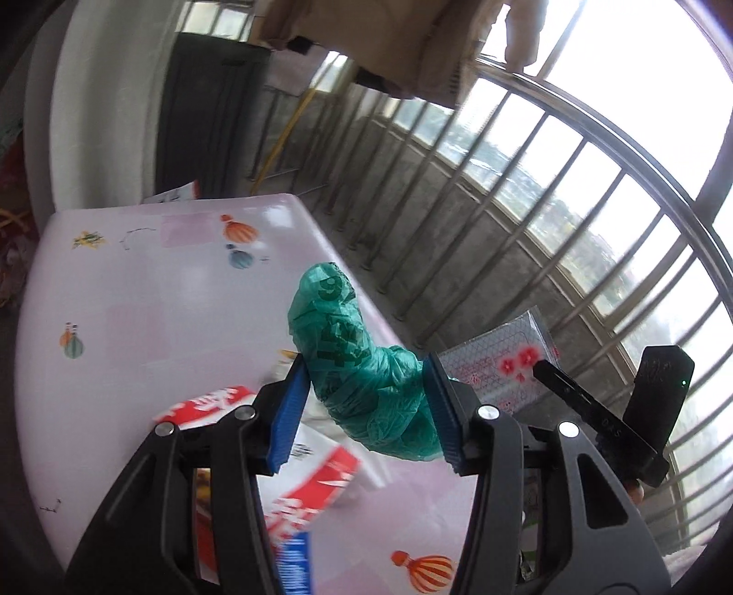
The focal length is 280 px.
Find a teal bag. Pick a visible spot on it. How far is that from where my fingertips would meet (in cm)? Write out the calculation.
Where the fingertips would meet: at (366, 366), depth ≈ 13.1 cm
Teal bag: at (370, 389), depth ≈ 11.1 cm
Forward = object depth - fingertip depth = 11.1 - 13.1 = -2.0 cm
Right of the fingertips ≈ 0.1 cm
Down from the fingertips ≈ 0.5 cm
Total distance = sqrt(forward^2 + right^2 + down^2) = sqrt((-2.0)^2 + 0.1^2 + 0.5^2) = 2.1 cm
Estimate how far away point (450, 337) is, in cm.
110.3
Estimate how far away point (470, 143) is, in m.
0.85
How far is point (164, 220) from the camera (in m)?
0.40
